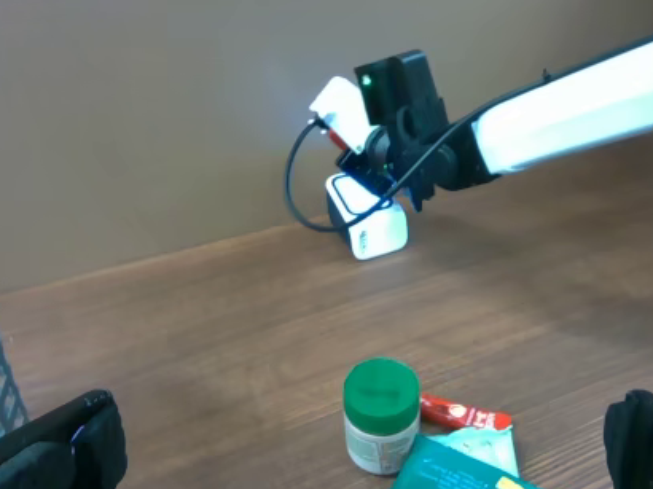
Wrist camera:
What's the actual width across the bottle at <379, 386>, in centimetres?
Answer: 6.2 cm
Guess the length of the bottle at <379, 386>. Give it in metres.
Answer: 0.097 m
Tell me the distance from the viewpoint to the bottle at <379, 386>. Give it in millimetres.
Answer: 435 mm
